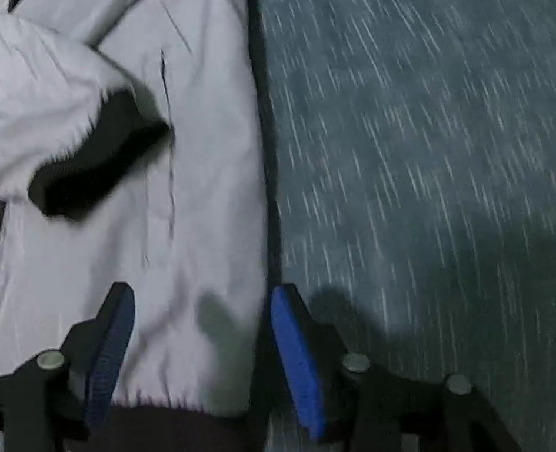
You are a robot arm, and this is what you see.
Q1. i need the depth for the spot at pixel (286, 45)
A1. Maybe 19.3cm.

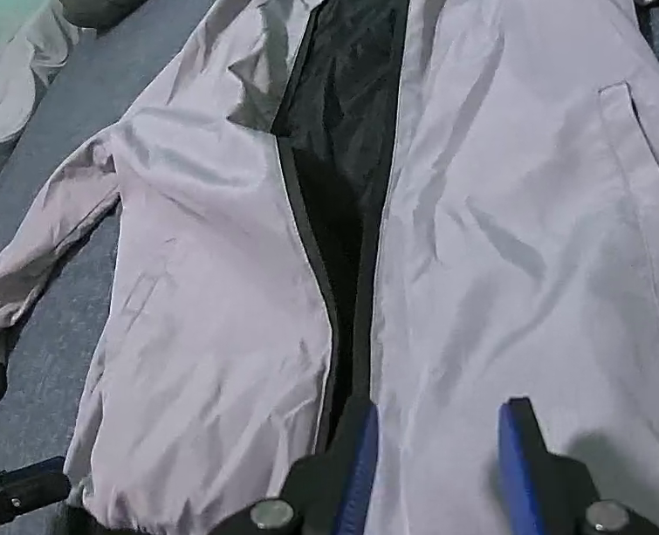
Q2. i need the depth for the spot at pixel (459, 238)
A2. Maybe 23.6cm.

